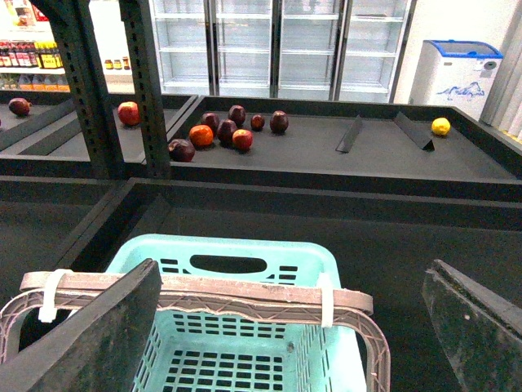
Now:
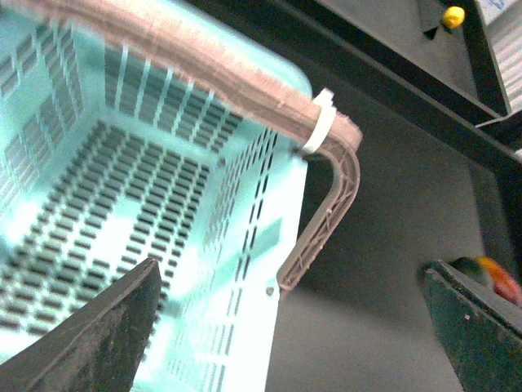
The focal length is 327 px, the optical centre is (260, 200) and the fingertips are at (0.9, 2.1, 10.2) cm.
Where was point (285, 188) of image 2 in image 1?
[343, 357]
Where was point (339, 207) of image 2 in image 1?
[382, 365]
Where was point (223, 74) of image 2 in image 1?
[238, 301]
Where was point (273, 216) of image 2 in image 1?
[342, 390]
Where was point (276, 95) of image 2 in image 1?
[282, 298]
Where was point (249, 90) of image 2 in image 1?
[260, 302]
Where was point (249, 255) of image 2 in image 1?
out of view
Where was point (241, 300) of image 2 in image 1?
out of view
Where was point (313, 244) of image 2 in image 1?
out of view
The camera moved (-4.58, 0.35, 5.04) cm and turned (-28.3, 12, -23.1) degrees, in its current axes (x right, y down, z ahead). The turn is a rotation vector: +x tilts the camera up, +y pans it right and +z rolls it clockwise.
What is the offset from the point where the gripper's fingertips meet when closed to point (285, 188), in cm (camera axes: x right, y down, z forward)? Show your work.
Match in image 1: (343, 357)
Lens distortion: small
Without the rotation = (343, 357) rotated by (28.3, -12, 23.1) degrees = (239, 191)
Parallax in x = 239 - 285 = -46 px
Pixels from centre = 239 - 260 = -21 px
Depth = (focal length * move right - pixels from centre * move ahead) / parallax = (327 * (-4.58) - (-21) * 5.04) / (-46) = (-1497.66 - (-105.84)) / (-46) = -1391.82 / (-46) = 30.3 cm
Right of the camera = (x - centre x) * depth / focal length = (285 - 260) * 30.3 / 327 = 2.3 cm
Down from the camera = (y - centre y) * depth / focal length = (188 - 200) * 30.3 / 327 = -1.1 cm
Offset = (right, down, depth) - fingertips = (2.3, -1.1, 30.3) - (0.9, 2.1, 10.2) = (1.4, -3.2, 20.1) cm
Would closing now pinch that exact spot? no
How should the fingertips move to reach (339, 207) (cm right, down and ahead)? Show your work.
Match in image 1: (382, 365)
Lens distortion: small
Without the rotation = (382, 365) rotated by (28.3, -12, 23.1) degrees = (267, 208)
Parallax in x = 267 - 339 = -72 px
Pixels from centre = 267 - 260 = 7 px
Depth = (focal length * move right - pixels from centre * move ahead) / parallax = (327 * (-4.58) - 7 * 5.04) / (-72) = (-1497.66 - 35.28) / (-72) = -1532.94 / (-72) = 21.3 cm
Right of the camera = (x - centre x) * depth / focal length = (339 - 260) * 21.3 / 327 = 5.1 cm
Down from the camera = (y - centre y) * depth / focal length = (207 - 200) * 21.3 / 327 = 0.5 cm
Offset = (right, down, depth) - fingertips = (5.1, 0.5, 21.3) - (0.9, 2.1, 10.2) = (4.2, -1.6, 11.1) cm
Would closing now pinch that exact spot? no
